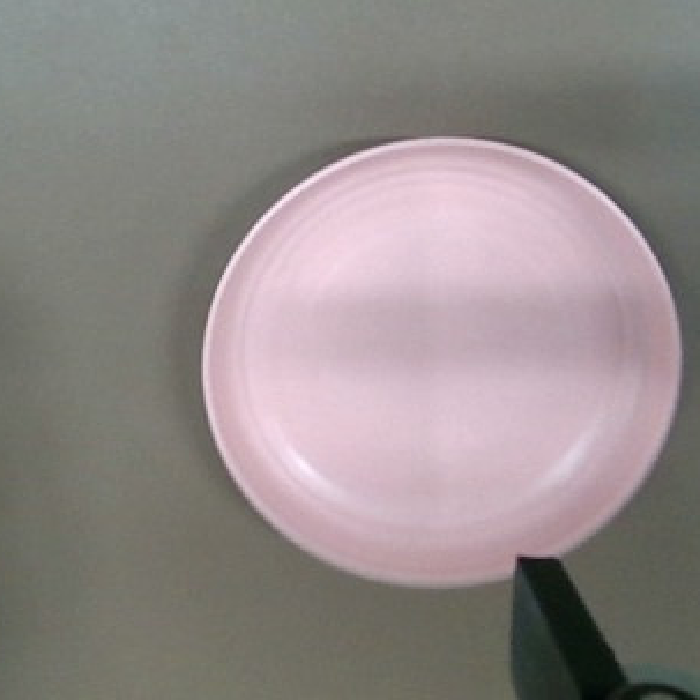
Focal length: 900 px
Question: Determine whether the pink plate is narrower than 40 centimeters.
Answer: yes

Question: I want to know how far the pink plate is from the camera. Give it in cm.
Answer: 39.6 centimeters

